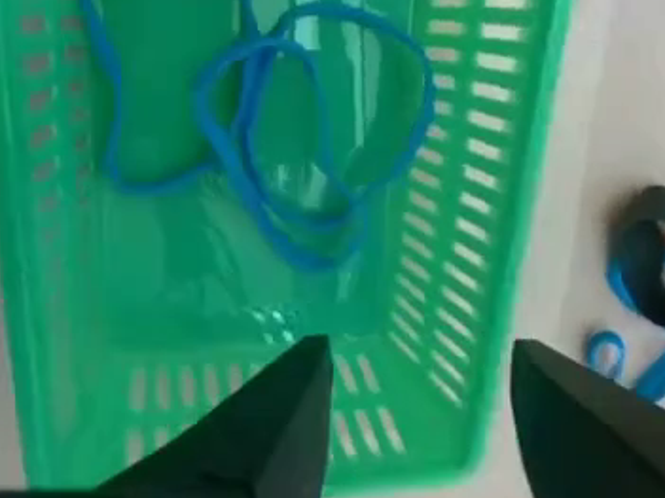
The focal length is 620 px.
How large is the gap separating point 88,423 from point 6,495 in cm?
13.8

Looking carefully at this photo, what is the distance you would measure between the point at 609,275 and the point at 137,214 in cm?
16.8

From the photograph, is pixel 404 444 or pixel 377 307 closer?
pixel 404 444

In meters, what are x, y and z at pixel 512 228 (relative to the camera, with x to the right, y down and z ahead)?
(0.042, -0.005, 0.143)

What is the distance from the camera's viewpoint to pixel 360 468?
0.538 ft

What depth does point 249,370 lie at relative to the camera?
0.625 ft

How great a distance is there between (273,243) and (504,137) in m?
0.076

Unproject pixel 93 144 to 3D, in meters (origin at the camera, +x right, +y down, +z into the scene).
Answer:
(-0.063, -0.027, 0.166)

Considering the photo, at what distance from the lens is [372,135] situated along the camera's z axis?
0.600ft

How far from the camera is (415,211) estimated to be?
0.606ft

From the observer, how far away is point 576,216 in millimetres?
216

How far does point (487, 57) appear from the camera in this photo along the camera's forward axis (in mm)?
148

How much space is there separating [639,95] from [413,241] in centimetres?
9.6

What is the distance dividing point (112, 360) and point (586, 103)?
170 mm

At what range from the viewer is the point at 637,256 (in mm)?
215

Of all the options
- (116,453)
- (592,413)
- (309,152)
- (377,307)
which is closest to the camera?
(592,413)

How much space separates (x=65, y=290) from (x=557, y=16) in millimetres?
127

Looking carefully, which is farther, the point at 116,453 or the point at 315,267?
the point at 315,267

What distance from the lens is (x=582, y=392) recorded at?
0.079m

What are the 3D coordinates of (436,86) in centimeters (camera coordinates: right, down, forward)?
(2.9, -4.5, 16.9)

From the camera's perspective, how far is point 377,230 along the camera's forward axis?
0.643 feet

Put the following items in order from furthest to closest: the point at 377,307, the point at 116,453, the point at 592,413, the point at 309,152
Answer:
the point at 377,307
the point at 309,152
the point at 116,453
the point at 592,413

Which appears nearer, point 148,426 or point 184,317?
point 148,426
